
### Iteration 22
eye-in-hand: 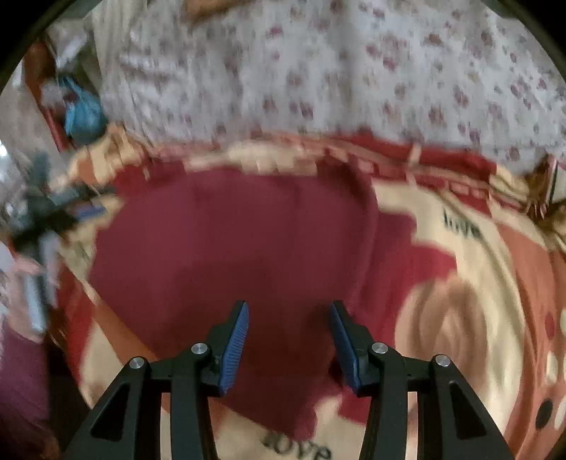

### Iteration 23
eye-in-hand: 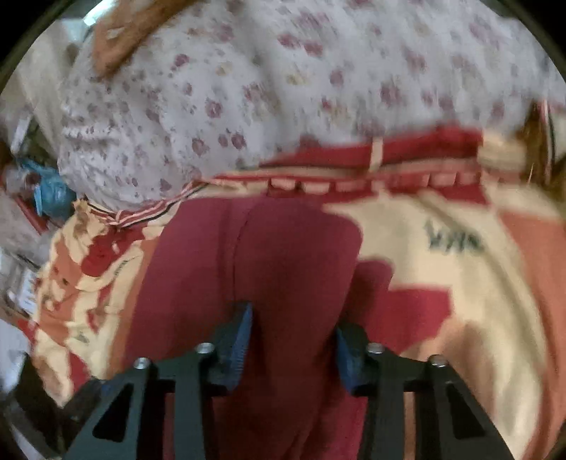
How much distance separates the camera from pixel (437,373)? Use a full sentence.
Along the camera's viewing axis, pixel (437,373) is 57 millimetres out.
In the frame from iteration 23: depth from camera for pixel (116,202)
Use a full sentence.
The estimated depth of pixel (116,202) from the camera is 400 millimetres.
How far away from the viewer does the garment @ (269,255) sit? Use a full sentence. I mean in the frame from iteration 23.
Relative to the camera, the garment @ (269,255) sits at a depth of 128 millimetres.
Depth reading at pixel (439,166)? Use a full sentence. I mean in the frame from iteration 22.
Looking through the camera, pixel (439,166) is about 225 millimetres away.
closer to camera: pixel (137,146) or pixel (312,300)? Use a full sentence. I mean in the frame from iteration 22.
When pixel (137,146) and pixel (312,300) are compared by distance to the camera, the closer is pixel (312,300).
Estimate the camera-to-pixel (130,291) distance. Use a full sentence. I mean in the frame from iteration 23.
The depth of pixel (130,291) is 284 millimetres.
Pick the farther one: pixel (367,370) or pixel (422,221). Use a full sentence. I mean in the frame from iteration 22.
Between pixel (422,221) and pixel (367,370), the one that lies farther from the camera is pixel (422,221).
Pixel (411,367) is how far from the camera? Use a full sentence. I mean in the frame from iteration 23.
From the lens, pixel (411,367) is about 66 millimetres away.
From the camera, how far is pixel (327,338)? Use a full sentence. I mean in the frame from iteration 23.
The camera sees pixel (327,338) at a depth of 100 millimetres.
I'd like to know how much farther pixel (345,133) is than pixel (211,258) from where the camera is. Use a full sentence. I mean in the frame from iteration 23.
The depth gap between pixel (211,258) and the farther pixel (345,133) is 66 millimetres.
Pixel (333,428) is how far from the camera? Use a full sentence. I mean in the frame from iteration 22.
The camera sees pixel (333,428) at a depth of 112 millimetres.
